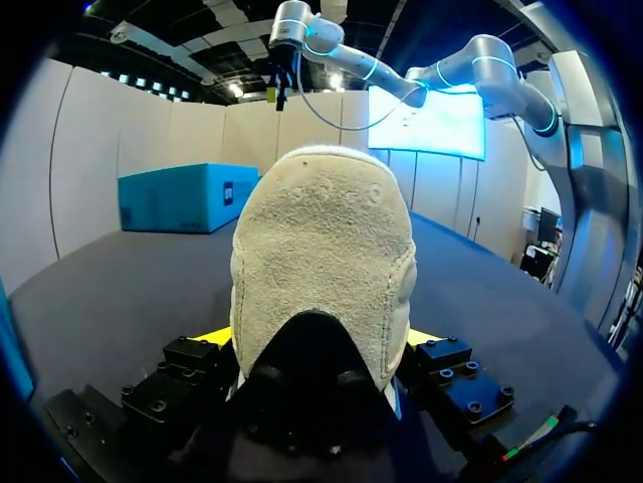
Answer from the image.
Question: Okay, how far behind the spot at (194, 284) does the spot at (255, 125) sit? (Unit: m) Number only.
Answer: 1.99

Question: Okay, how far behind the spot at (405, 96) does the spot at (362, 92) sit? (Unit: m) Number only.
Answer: 1.23

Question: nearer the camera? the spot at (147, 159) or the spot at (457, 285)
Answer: spot at (457, 285)

